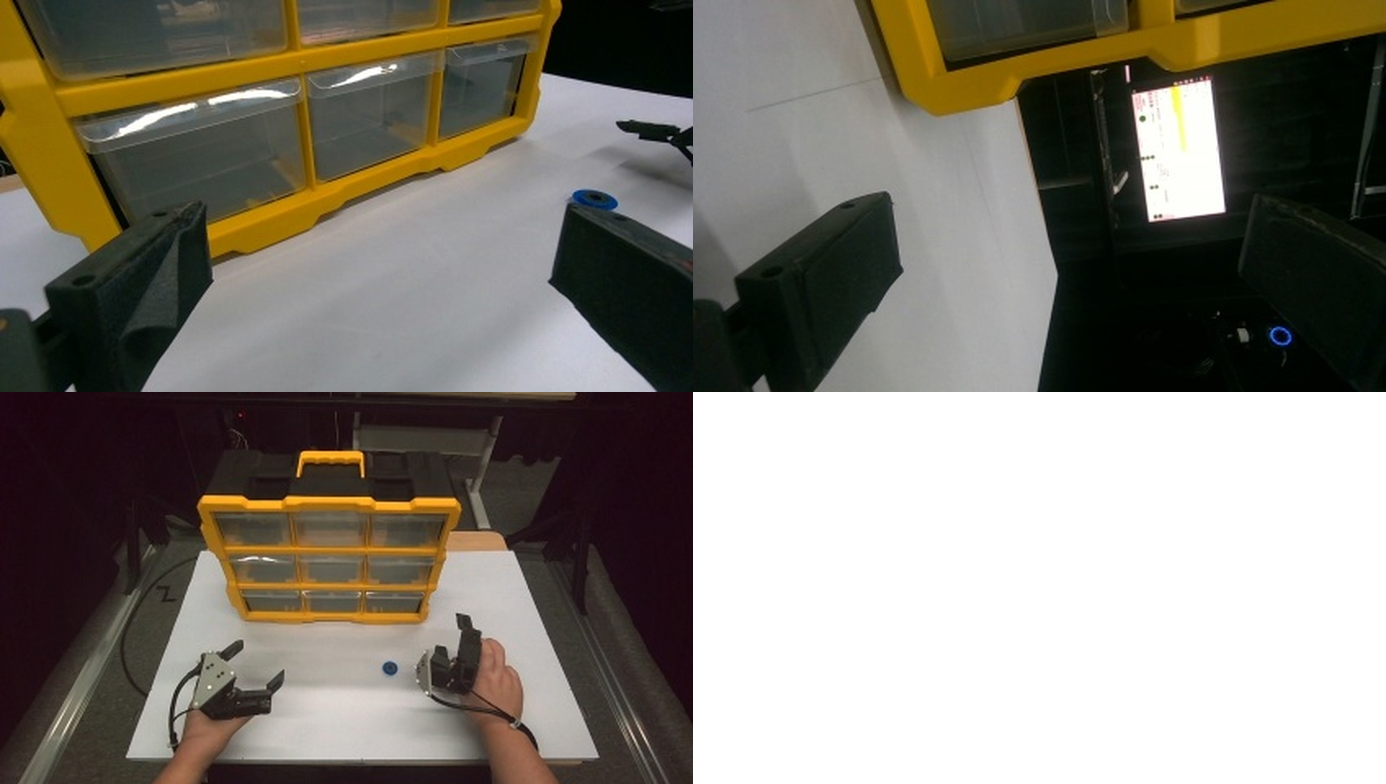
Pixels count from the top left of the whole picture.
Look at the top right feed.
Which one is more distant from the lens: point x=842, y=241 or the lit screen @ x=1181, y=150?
the lit screen @ x=1181, y=150

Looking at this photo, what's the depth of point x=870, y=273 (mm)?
roughly 72 mm

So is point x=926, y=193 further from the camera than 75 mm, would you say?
yes

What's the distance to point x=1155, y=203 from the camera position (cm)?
roughly 162.9 cm

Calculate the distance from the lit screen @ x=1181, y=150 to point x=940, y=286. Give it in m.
roughly 1.580 m

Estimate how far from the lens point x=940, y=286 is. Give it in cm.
roughly 17.8 cm

